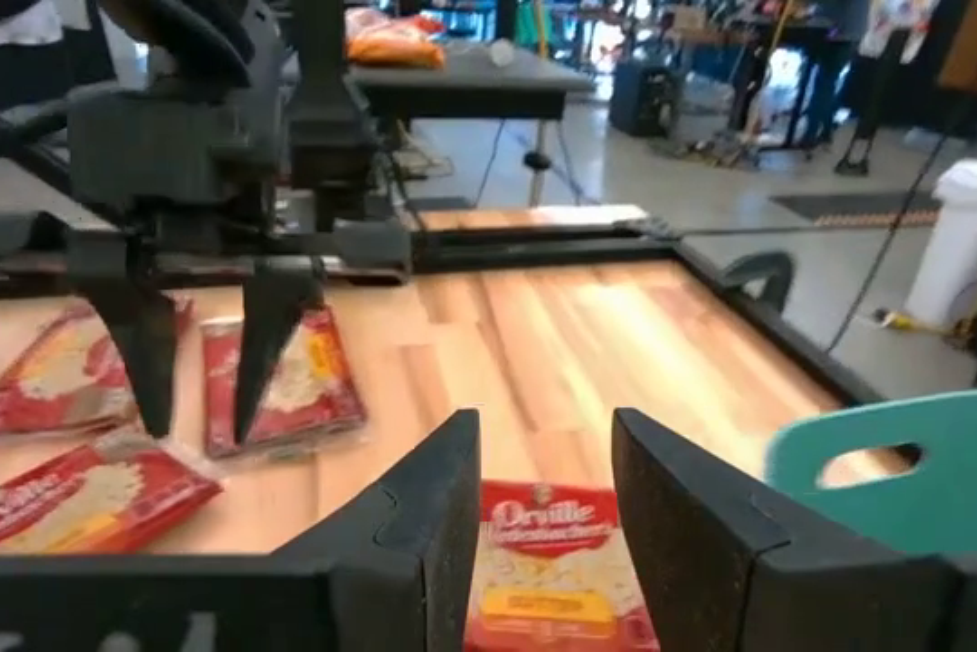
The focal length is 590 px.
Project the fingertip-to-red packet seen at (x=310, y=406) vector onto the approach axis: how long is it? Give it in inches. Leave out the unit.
10.1
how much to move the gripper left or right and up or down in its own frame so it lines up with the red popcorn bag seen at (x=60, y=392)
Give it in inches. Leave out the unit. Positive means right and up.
-12.7, -5.2
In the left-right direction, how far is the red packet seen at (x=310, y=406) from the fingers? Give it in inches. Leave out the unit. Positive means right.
-5.4
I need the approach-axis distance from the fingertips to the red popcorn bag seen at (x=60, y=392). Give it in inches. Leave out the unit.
10.9
